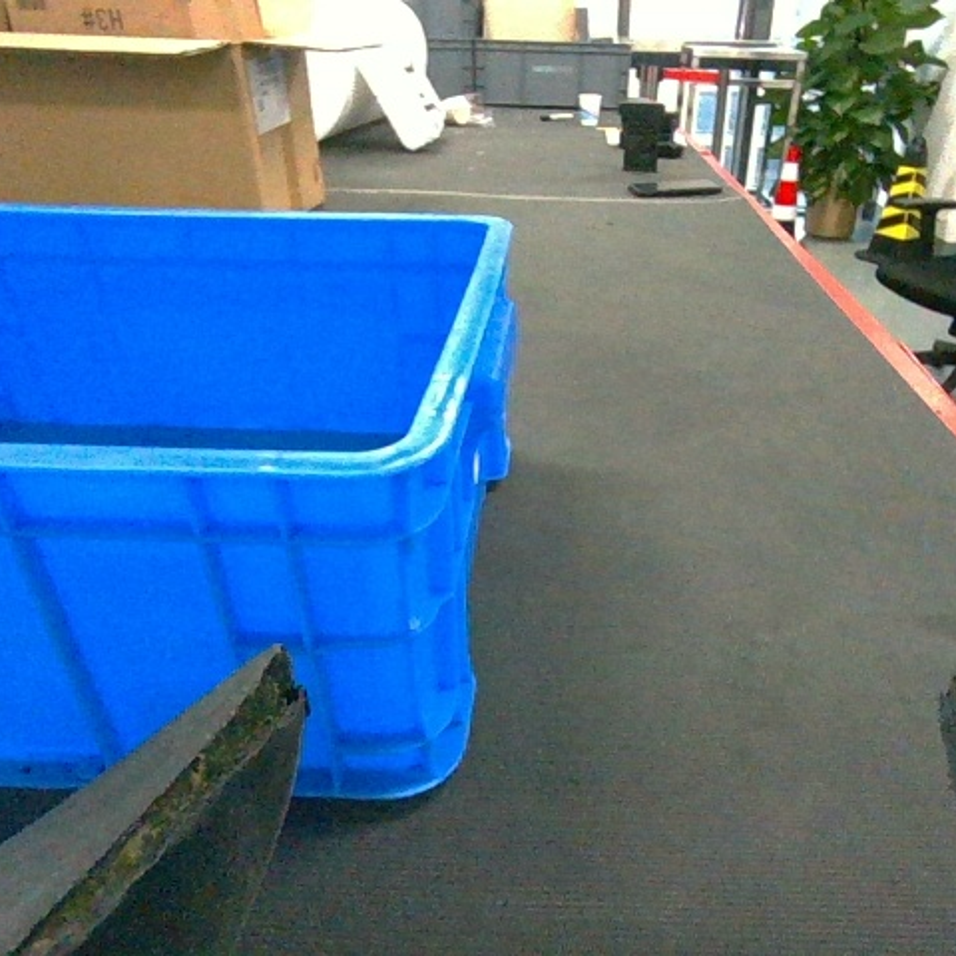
1. Does the TCP fall short of the blue box at (186, 482) after 8 in along its heading? Yes or no?
No.
2. sideways move needed to align with the blue box at (186, 482) in inches?
Left 5.0 in.
